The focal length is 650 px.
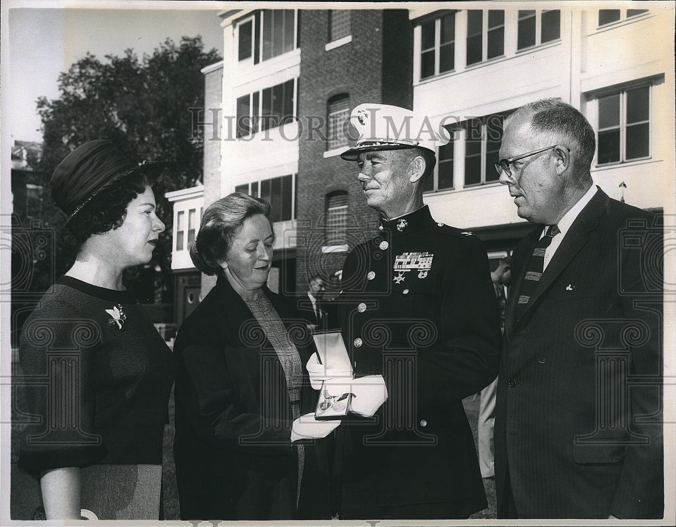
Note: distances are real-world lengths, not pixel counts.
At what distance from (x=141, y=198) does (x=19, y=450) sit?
4.18 ft

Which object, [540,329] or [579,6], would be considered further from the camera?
[579,6]

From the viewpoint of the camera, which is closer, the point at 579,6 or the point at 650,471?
the point at 650,471

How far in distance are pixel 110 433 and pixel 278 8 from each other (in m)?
2.17

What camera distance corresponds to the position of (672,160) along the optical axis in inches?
128

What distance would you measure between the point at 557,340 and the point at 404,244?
0.76m

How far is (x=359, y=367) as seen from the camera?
2955 millimetres

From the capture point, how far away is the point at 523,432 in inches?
108

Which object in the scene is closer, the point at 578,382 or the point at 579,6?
the point at 578,382

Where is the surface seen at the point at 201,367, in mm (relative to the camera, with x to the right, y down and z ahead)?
(-612, 467, 2926)

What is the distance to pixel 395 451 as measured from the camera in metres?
2.91

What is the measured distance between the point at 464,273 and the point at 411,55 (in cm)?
128

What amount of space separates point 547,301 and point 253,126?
1.67 m

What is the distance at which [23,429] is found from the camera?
2.98 meters

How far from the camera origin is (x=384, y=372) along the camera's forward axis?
2.93 m

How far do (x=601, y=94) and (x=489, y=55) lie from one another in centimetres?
58

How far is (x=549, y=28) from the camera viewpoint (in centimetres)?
327

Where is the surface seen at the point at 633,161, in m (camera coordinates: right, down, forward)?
(1.45, -0.50, 3.21)

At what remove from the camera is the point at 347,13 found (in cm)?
328

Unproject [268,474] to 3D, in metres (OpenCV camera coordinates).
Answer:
(-0.32, 0.95, 2.95)

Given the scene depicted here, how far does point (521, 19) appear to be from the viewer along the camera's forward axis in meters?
3.26
